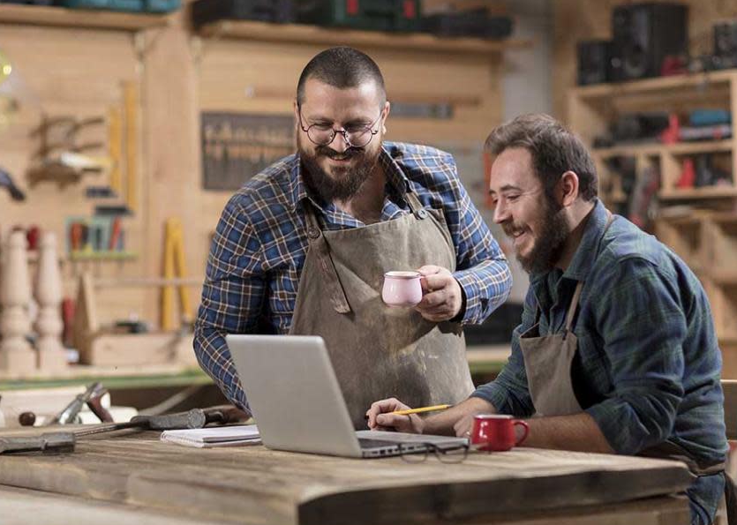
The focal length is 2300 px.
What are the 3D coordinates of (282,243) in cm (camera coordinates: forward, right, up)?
(564, -21, 5)

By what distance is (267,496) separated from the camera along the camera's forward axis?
359 centimetres

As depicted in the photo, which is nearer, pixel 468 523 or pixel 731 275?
pixel 468 523

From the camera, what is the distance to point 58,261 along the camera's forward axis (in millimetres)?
10268

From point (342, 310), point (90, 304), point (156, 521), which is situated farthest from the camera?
point (90, 304)

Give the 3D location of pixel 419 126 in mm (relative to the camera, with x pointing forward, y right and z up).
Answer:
(11722, 261, 692)

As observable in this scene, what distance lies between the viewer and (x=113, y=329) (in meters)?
9.99

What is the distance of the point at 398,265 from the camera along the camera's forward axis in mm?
5666

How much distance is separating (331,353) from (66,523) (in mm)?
1897

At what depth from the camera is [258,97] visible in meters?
11.2

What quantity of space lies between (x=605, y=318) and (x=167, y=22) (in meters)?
6.27

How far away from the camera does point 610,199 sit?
1183 centimetres

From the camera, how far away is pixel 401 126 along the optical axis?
11.6 metres

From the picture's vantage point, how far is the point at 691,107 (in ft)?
38.0

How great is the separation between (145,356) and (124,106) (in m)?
1.58

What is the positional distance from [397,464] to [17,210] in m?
6.41

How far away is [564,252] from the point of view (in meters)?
4.77

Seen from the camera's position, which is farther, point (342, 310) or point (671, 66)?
point (671, 66)

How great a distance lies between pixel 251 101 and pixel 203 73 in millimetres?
313

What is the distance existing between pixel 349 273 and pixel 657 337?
137cm

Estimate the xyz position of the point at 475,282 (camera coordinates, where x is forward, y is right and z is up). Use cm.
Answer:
(567, 26, -5)

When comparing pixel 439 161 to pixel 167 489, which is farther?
pixel 439 161

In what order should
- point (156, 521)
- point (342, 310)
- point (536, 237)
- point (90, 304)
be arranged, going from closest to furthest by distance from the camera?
point (156, 521), point (536, 237), point (342, 310), point (90, 304)
